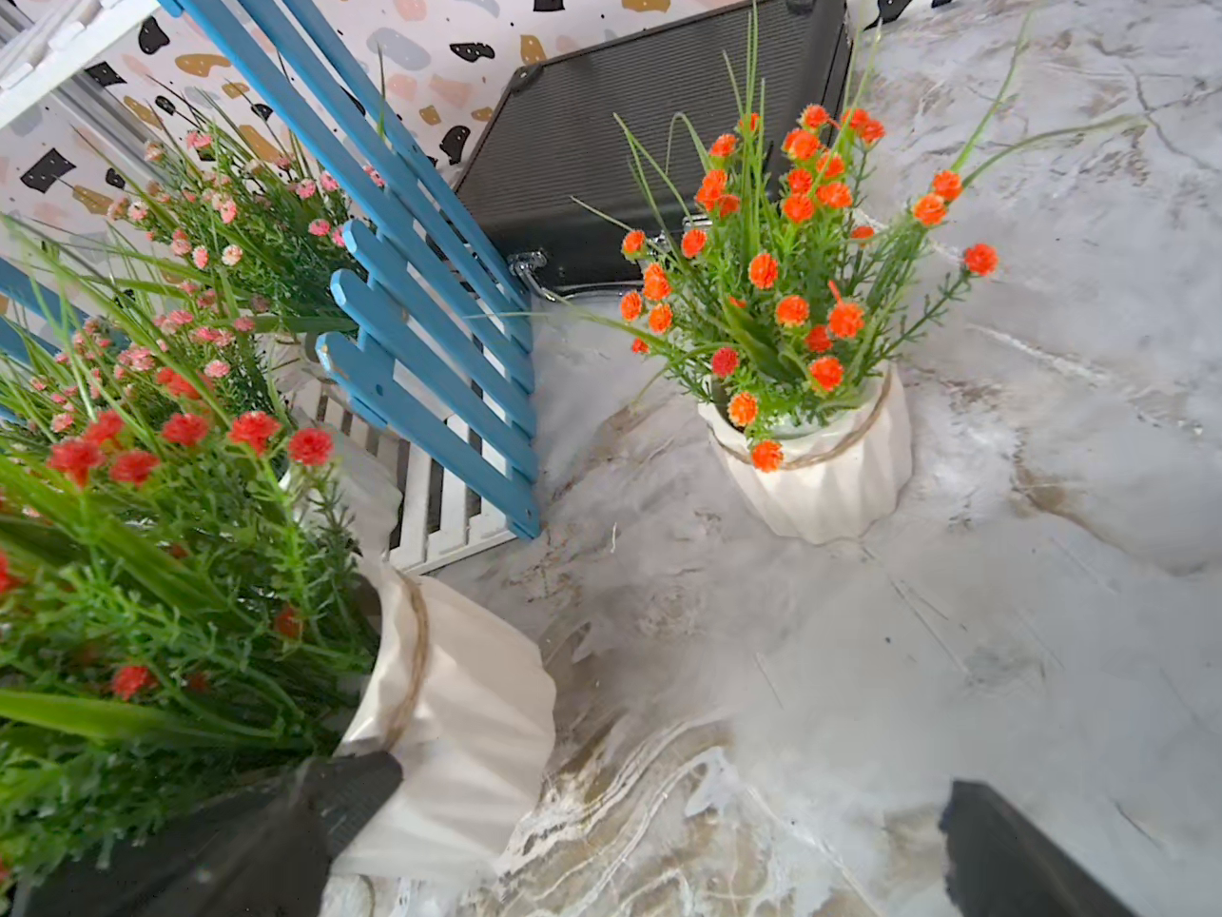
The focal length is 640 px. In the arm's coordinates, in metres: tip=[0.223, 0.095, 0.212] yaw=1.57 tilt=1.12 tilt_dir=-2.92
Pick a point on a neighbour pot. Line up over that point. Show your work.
Neighbour pot: pixel (820, 499)
Spot straight below the gripper: (863, 887)
Error right in the image ~ 0.014 m, ignoring height (the point only appears left of the landing spot because of the viewpoint)
Error up in the image ~ 0.133 m
Image right, in the arm's axes = (cos(yaw), sin(yaw)) = (cos(1.57), sin(1.57)) = (0.001, 1.000)
Image up, in the arm's axes = (-sin(yaw), cos(yaw)) = (-1.000, 0.001)
Move = error right * image right + error up * image up = 0.014 * (0.001, 1.000) + 0.133 * (-1.000, 0.001) = (-0.133, 0.014) m
Goal = tip + move = (0.223, 0.095) + (-0.133, 0.014) = (0.090, 0.109) m
Distance to move = sqrt((-0.133)**2 + 0.014**2) = 0.134 m
Lined up before the move (within 0.02 m)? 0.134 >= 0.02, so no
